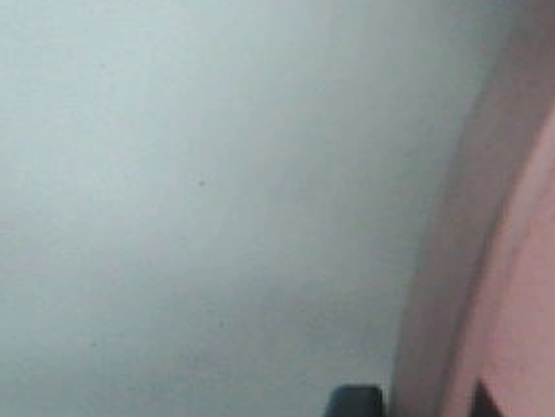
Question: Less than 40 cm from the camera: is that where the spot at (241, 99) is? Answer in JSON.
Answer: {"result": true}

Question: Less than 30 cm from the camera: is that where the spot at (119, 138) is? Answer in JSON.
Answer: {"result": true}

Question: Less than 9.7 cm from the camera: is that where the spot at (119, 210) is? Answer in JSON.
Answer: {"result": false}

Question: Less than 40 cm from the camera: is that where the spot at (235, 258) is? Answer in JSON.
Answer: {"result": true}

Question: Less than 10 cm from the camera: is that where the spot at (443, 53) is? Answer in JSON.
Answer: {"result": false}

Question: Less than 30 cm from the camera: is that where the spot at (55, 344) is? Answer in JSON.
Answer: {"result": true}

